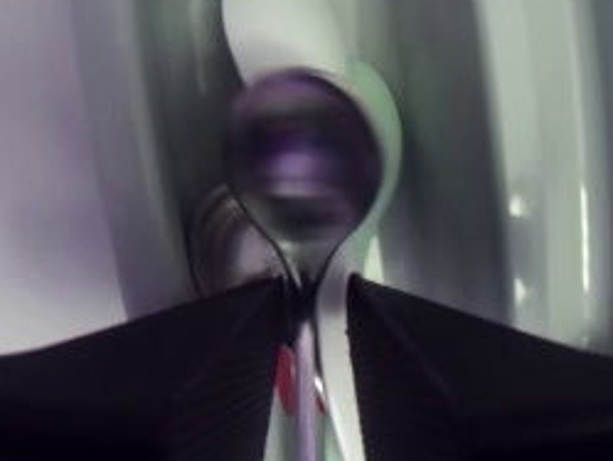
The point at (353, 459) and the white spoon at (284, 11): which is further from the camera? point at (353, 459)
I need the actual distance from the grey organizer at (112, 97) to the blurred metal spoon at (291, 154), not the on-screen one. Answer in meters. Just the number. 0.032
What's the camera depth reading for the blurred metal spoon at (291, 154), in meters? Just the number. 0.096
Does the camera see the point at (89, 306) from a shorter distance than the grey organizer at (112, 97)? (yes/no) no
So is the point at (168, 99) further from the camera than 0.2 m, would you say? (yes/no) no
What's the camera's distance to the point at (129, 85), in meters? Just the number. 0.086
